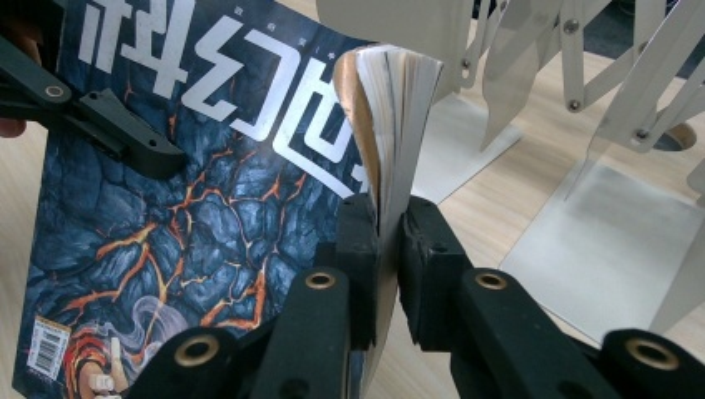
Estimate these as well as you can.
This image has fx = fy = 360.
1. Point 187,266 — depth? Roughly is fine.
17 cm
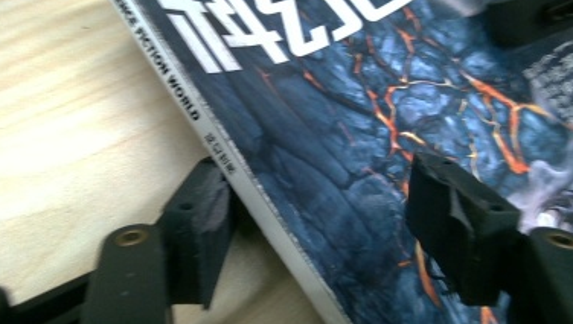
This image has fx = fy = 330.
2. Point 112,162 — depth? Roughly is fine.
11 cm
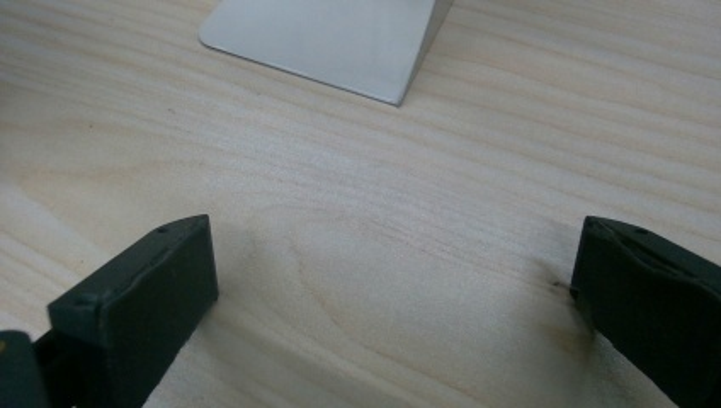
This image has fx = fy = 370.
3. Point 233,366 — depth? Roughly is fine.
9 cm
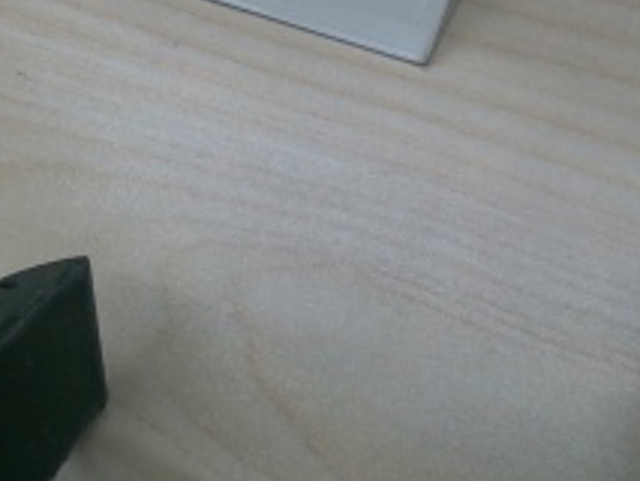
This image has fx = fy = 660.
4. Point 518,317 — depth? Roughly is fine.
10 cm
